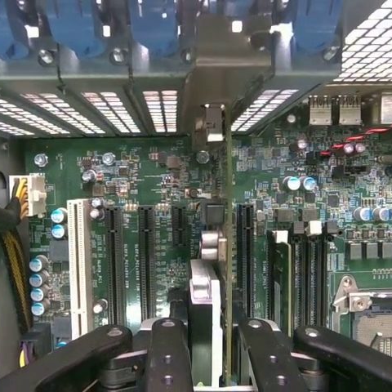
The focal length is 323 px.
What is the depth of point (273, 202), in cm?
20.4
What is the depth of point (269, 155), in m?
0.203
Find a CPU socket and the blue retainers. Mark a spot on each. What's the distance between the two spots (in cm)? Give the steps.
CPU socket: pixel (390, 318), depth: about 20.7 cm
Blue retainers: pixel (155, 27), depth: about 8.0 cm
Offset across the image: about 18.6 cm
Depth offset = 20.7 - 8.0 = 12.7 cm
Distance = sqrt(offset across the image^2 + depth offset^2) = sqrt(18.6^2 + 12.7^2) = 22.5 cm
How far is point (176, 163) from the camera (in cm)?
20.0
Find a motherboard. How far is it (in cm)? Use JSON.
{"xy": [332, 187], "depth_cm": 20.5}
